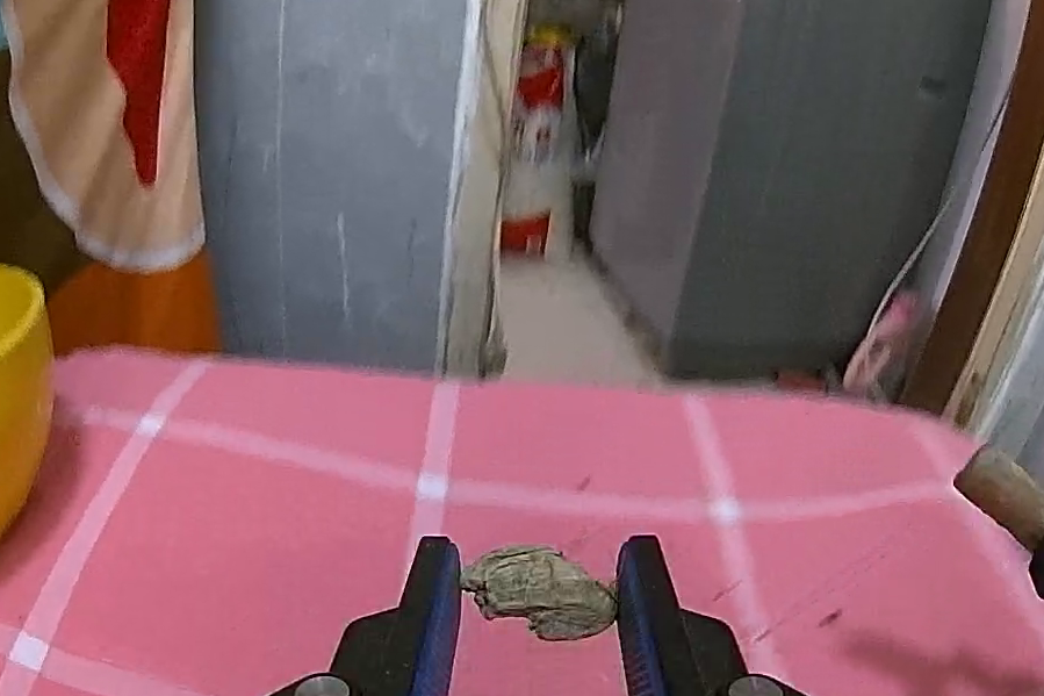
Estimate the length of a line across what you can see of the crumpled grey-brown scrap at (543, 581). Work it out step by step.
True size ≈ 1.4 cm
Opposite edges: (527, 626), (556, 550)
Apparent size = √((556 - 527)² + (626 - 550)²) = 81 px
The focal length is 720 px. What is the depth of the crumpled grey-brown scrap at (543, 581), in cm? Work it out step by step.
Distance = focal length × true size / apparent size = 720 × 1.4 / 81 = 12.4 cm
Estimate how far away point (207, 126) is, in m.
0.548
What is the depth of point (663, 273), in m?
1.174
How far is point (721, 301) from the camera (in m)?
1.132
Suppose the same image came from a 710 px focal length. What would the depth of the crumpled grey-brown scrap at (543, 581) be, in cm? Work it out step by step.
Distance = focal length × true size / apparent size = 710 × 1.4 / 81 = 12.3 cm
